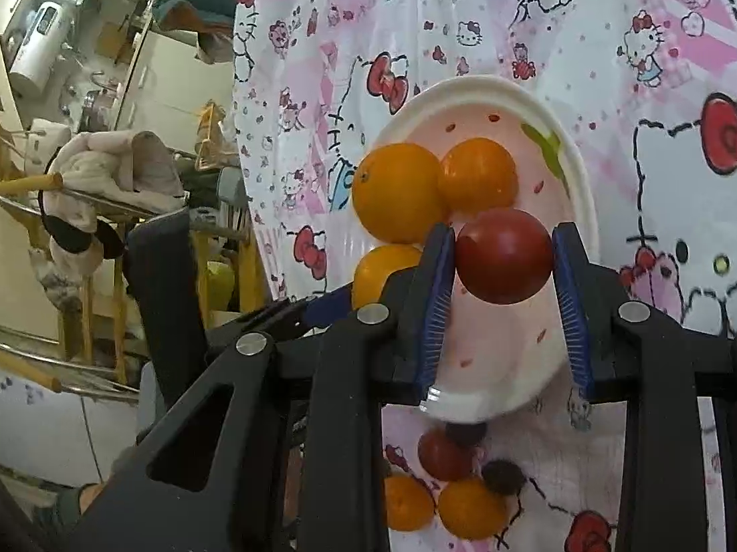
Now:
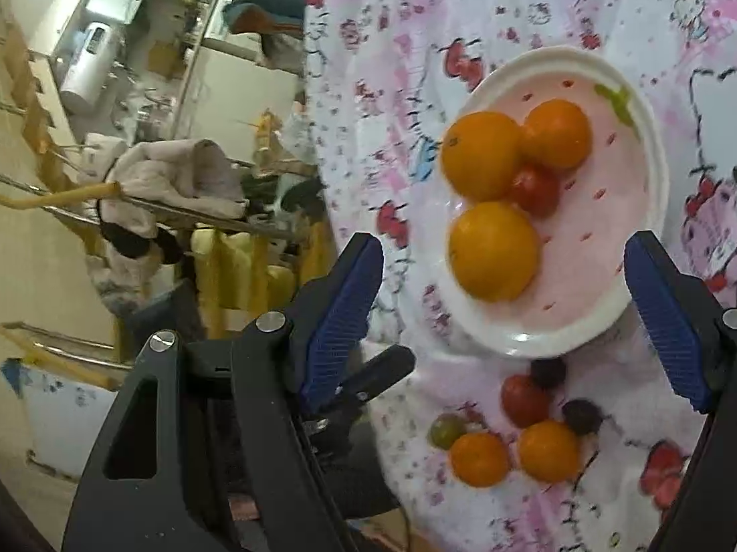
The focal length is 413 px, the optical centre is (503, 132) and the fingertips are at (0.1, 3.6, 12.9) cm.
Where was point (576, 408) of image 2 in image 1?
[497, 470]
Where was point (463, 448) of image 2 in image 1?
[385, 493]
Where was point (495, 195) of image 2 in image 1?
[408, 238]
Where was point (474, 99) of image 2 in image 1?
[392, 126]
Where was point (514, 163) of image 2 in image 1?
[430, 204]
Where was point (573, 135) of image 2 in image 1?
[494, 182]
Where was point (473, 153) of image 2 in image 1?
[387, 189]
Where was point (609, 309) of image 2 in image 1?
[530, 381]
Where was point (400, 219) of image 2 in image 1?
[318, 247]
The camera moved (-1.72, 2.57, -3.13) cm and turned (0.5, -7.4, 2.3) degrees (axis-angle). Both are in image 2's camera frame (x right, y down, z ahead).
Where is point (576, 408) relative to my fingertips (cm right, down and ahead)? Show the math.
Same point in image 1: (497, 470)
Lens distortion: too large to triangulate
Depth ≈ 19.7 cm
Right of the camera ≈ 4.2 cm
Down from the camera ≈ 16.0 cm
Offset = (right, down, depth) - fingertips = (4.2, 16.0, 19.7) - (0.1, 3.6, 12.9) = (4.1, 12.4, 6.8) cm
Between the fingers? no
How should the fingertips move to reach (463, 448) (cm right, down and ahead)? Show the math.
Same point in image 1: (385, 493)
Lens distortion: too large to triangulate
Depth ≈ 22.2 cm
Right of the camera ≈ -2.7 cm
Down from the camera ≈ 21.8 cm
Offset = (right, down, depth) - fingertips = (-2.7, 21.8, 22.2) - (0.1, 3.6, 12.9) = (-2.8, 18.2, 9.3) cm
Between the fingers? no
